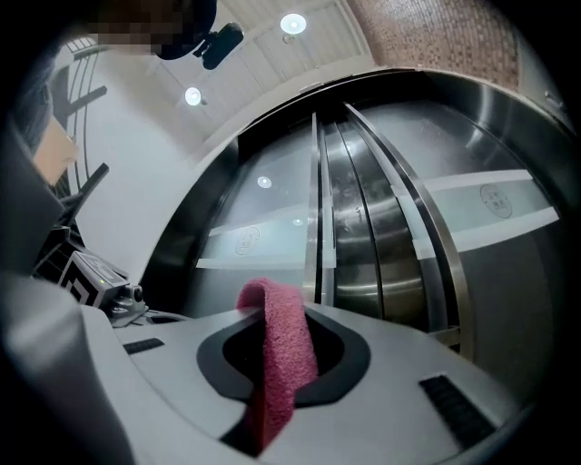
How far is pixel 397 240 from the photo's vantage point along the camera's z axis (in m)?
0.26

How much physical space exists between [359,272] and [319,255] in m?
0.10

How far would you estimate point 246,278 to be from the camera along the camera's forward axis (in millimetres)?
436

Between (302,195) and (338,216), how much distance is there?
0.615 feet

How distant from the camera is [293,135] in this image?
95.9 cm

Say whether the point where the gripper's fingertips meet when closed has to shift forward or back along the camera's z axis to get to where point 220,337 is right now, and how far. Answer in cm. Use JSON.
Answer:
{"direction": "back", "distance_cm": 5.5}

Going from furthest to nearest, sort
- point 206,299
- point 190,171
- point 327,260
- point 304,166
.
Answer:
point 190,171 > point 304,166 > point 206,299 > point 327,260

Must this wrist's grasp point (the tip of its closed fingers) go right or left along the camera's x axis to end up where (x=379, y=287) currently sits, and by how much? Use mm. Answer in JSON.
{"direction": "right", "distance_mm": 187}

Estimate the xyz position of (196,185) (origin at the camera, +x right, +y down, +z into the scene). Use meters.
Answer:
(-0.628, -0.316, 0.786)

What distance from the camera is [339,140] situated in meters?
0.60

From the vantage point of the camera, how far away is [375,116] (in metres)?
0.63

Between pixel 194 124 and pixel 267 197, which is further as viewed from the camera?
pixel 194 124

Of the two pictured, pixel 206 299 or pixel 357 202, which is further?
pixel 206 299

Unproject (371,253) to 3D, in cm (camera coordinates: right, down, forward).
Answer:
(18.3, 4.8, 27.9)

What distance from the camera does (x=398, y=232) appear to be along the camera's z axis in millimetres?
271

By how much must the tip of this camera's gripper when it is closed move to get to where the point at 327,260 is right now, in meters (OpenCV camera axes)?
(0.099, 0.015, 0.221)

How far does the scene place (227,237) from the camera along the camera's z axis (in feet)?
2.04

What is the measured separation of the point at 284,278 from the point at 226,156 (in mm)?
1173

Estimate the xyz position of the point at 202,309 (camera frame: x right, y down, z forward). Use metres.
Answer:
(-0.359, 0.315, 0.463)

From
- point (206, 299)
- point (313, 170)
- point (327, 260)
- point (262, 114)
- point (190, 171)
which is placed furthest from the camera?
point (190, 171)

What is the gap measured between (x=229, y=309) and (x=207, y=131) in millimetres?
5580

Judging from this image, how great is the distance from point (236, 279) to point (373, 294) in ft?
1.39

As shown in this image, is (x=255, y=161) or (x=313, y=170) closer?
(x=313, y=170)

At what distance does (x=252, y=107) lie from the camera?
9.341 feet

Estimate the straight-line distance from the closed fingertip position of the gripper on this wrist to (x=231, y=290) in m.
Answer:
0.42

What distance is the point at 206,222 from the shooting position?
80.7cm

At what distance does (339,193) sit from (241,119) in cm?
421.1
